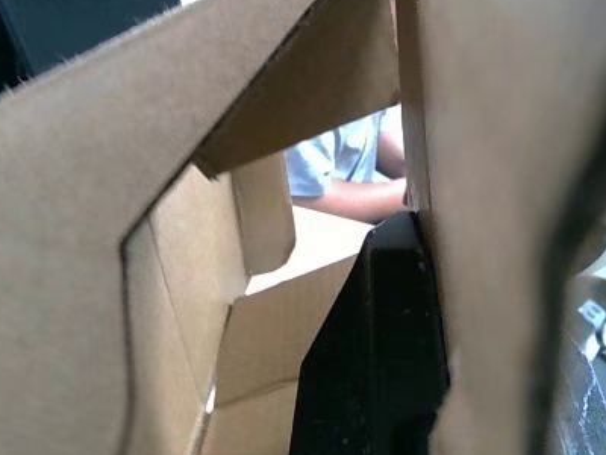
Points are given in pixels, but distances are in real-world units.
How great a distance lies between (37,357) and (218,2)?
0.139 ft

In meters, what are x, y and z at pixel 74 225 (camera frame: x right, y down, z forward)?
(-0.024, 0.000, 0.067)

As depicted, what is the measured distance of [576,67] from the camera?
0.158 ft

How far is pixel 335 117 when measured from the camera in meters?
0.102

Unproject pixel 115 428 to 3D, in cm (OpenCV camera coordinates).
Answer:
(-1.9, 2.1, 6.5)

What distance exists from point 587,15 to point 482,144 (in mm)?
21

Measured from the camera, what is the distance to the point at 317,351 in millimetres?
72

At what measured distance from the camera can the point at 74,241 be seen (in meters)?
0.067

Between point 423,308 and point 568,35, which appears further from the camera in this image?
point 423,308

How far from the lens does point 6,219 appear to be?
0.068 metres

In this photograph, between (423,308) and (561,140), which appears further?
(423,308)

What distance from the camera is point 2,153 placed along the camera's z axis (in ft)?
0.223

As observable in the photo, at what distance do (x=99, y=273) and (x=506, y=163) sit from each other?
0.147 feet

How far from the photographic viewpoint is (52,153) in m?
0.067

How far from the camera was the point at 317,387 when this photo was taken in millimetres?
70

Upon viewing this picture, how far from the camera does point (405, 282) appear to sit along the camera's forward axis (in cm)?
7.5

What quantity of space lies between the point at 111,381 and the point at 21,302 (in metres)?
0.013

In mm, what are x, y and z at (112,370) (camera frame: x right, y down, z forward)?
(-20, 15, 66)

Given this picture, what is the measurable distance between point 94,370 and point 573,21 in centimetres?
5.9
